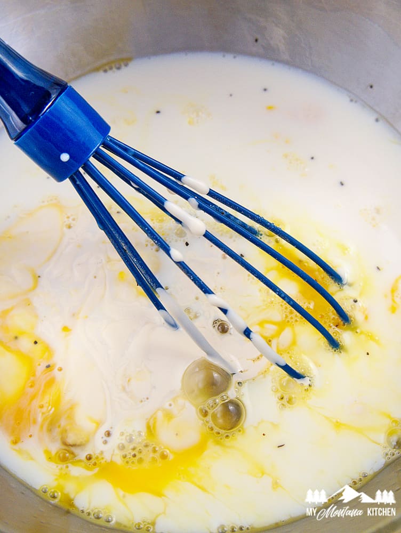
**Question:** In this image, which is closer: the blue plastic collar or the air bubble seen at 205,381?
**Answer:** blue plastic collar

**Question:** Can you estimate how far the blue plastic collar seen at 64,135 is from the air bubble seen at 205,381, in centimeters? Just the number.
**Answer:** 12.1

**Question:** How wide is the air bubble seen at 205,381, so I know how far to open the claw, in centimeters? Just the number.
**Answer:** 2.0

